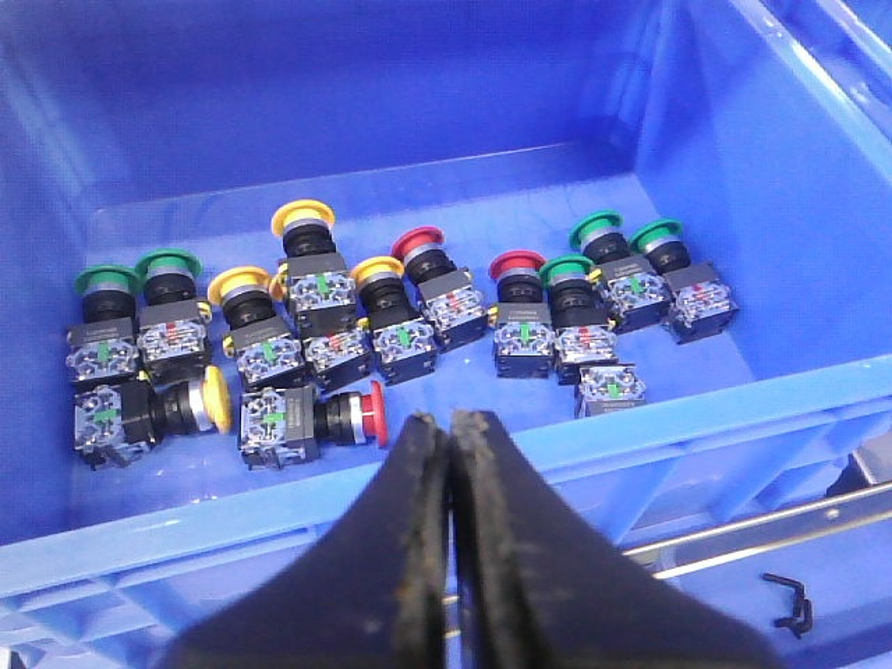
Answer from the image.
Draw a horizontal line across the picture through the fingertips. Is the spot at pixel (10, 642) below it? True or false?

true

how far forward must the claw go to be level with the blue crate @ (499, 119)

about 42.5 centimeters

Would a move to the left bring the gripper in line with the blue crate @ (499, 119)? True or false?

false

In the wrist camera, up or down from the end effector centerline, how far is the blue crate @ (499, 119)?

up: 2.3 centimeters

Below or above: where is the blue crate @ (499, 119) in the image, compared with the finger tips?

above

